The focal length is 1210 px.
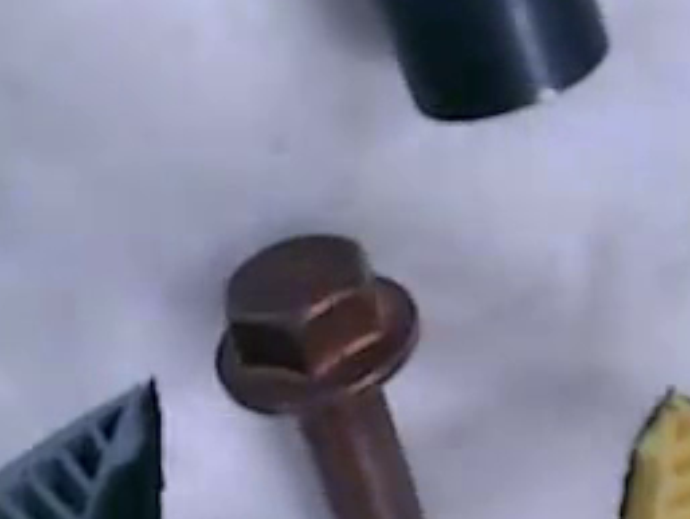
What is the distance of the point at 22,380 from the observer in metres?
0.133

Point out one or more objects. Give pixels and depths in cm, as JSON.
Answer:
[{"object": "copper-coloured hex bolt", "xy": [350, 490], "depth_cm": 12.8}]

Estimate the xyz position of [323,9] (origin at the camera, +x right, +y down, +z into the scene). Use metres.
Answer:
(-0.002, -0.024, 0.117)

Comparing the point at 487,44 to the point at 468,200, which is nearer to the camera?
the point at 487,44

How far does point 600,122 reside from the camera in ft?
0.409

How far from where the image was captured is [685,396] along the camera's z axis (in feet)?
0.459

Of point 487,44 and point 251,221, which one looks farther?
point 251,221

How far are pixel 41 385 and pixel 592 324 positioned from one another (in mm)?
61

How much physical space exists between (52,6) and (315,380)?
4.4cm

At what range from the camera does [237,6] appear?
4.58 inches

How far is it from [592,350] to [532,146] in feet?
0.085

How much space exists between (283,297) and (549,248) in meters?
0.034

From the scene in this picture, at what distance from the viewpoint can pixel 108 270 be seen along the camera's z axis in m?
0.128

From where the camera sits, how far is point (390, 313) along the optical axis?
115mm

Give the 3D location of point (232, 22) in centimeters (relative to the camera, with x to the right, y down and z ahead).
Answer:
(-1.1, -2.3, 11.7)

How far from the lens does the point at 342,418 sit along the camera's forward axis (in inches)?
4.72

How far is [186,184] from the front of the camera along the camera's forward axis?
12.4 centimetres
